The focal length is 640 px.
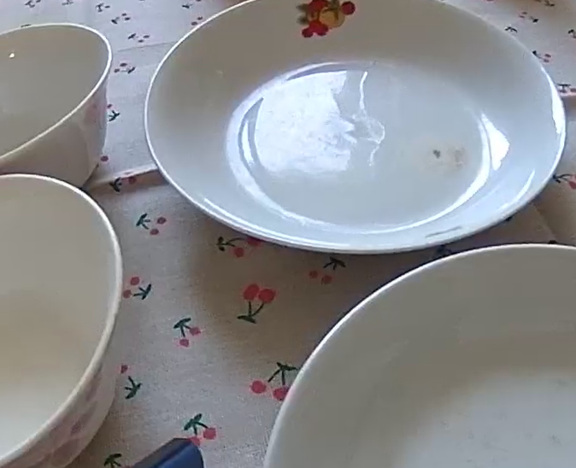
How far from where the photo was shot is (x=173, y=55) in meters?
0.288

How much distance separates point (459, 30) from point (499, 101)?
49mm

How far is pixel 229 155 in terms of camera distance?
28.8 centimetres

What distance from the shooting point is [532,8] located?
386 millimetres

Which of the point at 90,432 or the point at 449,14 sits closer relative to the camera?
the point at 90,432

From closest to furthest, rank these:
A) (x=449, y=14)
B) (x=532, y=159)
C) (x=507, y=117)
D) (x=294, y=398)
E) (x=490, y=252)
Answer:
(x=294, y=398), (x=490, y=252), (x=532, y=159), (x=507, y=117), (x=449, y=14)

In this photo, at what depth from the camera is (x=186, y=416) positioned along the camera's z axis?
0.685ft

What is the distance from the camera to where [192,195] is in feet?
0.773

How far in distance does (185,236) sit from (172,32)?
16.4 cm

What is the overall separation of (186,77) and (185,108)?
0.018 m

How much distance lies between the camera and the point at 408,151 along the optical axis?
0.287 meters

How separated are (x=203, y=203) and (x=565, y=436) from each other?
0.152m

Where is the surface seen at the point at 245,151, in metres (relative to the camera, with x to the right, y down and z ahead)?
(-0.020, -0.038, 0.291)

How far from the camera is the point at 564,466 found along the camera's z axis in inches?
7.19

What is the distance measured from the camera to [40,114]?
0.300 m

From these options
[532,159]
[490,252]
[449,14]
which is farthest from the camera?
[449,14]

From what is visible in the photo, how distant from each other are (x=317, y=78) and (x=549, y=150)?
0.429ft

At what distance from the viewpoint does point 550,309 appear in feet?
0.676

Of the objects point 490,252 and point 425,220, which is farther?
point 425,220

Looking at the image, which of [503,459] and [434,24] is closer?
[503,459]

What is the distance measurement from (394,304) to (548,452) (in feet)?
0.233

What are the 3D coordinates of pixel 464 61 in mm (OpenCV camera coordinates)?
(87, -89, 309)

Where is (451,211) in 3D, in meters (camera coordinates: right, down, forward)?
(0.067, -0.010, 0.258)
